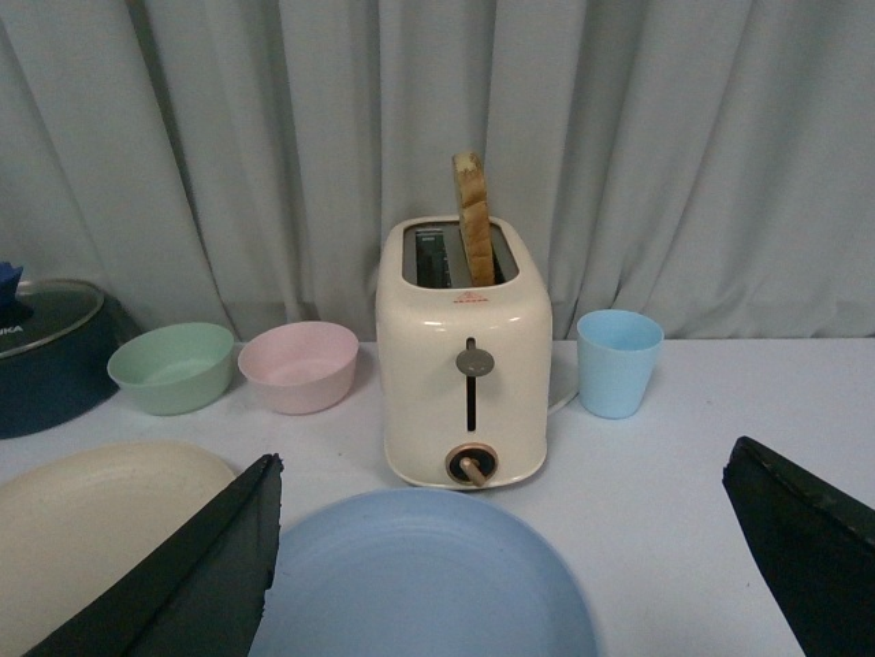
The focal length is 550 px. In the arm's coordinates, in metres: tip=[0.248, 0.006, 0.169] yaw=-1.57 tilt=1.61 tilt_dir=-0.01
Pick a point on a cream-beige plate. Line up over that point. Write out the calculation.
Cream-beige plate: at (84, 516)
Spot straight below the gripper: below the picture
Error right in the picture ≈ -0.289 m
Error up in the picture ≈ 0.227 m
Picture right, in the arm's axes = (cos(yaw), sin(yaw)) = (cos(-1.57), sin(-1.57)) = (0.001, -1.000)
Picture up, in the arm's axes = (-sin(yaw), cos(yaw)) = (1.000, 0.001)
Move = error right × picture right + error up × picture up = -0.289 × (0.001, -1.000) + 0.227 × (1.000, 0.001) = (0.227, 0.289) m
Goal = tip + move = (0.248, 0.006) + (0.227, 0.289) = (0.475, 0.295) m
Distance to move = √(0.227² + 0.289²) = 0.367 m
Lined up before moving (within 0.02 m)? 0.367 ≥ 0.02, so no
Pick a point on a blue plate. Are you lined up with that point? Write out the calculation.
Blue plate: at (405, 571)
Spot straight below the gripper: below the picture
Error right in the picture ≈ -0.037 m
Error up in the picture ≈ 0.174 m
Picture right, in the arm's axes = (cos(yaw), sin(yaw)) = (cos(-1.57), sin(-1.57)) = (0.001, -1.000)
Picture up, in the arm's axes = (-sin(yaw), cos(yaw)) = (1.000, 0.001)
Move = error right × picture right + error up × picture up = -0.037 × (0.001, -1.000) + 0.174 × (1.000, 0.001) = (0.174, 0.037) m
Goal = tip + move = (0.248, 0.006) + (0.174, 0.037) = (0.422, 0.043) m
Distance to move = √(0.174² + 0.037²) = 0.178 m
Lined up (within 0.02 m)? 0.178 ≥ 0.02, so no
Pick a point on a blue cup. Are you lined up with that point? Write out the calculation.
Blue cup: at (618, 368)
Spot straight below the gripper: below the picture
Error right in the picture ≈ 0.146 m
Error up in the picture ≈ 0.333 m
Picture right, in the arm's axes = (cos(yaw), sin(yaw)) = (cos(-1.57), sin(-1.57)) = (0.001, -1.000)
Picture up, in the arm's axes = (-sin(yaw), cos(yaw)) = (1.000, 0.001)
Move = error right × picture right + error up × picture up = 0.146 × (0.001, -1.000) + 0.333 × (1.000, 0.001) = (0.333, -0.146) m
Goal = tip + move = (0.248, 0.006) + (0.333, -0.146) = (0.581, -0.140) m
Distance to move = √(0.333² + (-0.146)²) = 0.364 m
Lined up (within 0.02 m)? 0.364 ≥ 0.02, so no
